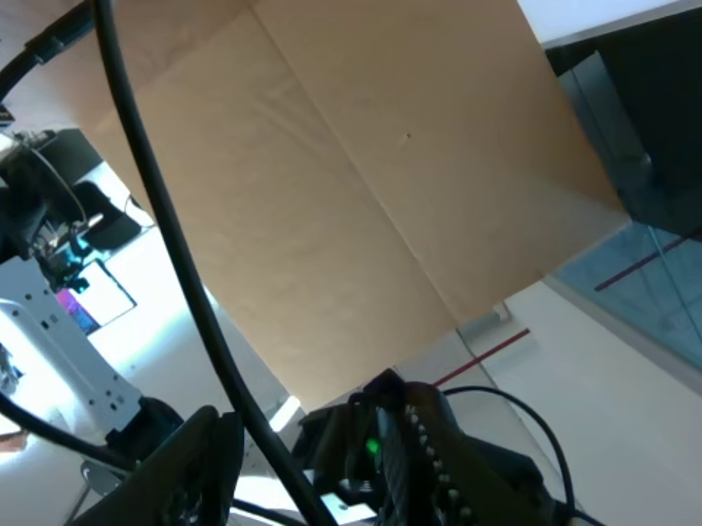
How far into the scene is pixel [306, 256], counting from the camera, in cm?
99.5 cm
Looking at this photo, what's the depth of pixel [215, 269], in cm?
99.2 cm
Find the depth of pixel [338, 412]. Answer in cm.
36.8 cm
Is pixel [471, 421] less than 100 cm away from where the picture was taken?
no
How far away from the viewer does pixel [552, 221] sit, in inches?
39.7 in
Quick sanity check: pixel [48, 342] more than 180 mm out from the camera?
yes
